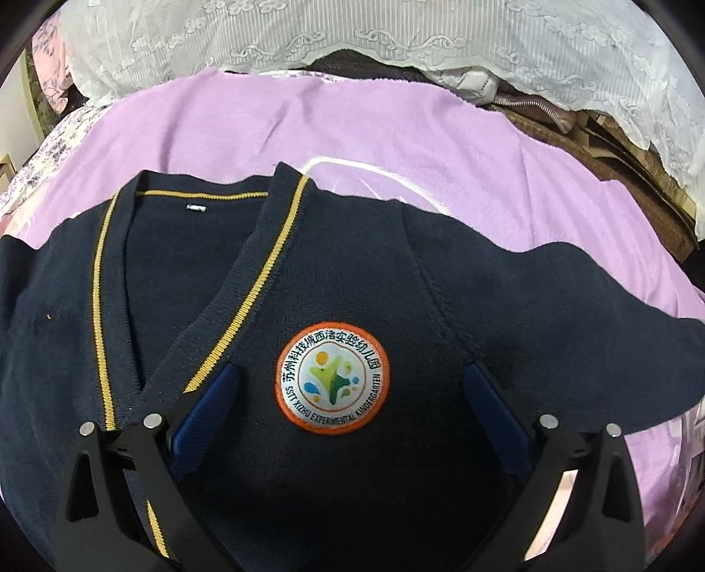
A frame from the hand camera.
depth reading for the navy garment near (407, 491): 88 millimetres
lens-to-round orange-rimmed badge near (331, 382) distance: 111 millimetres
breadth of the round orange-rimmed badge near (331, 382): 50 millimetres
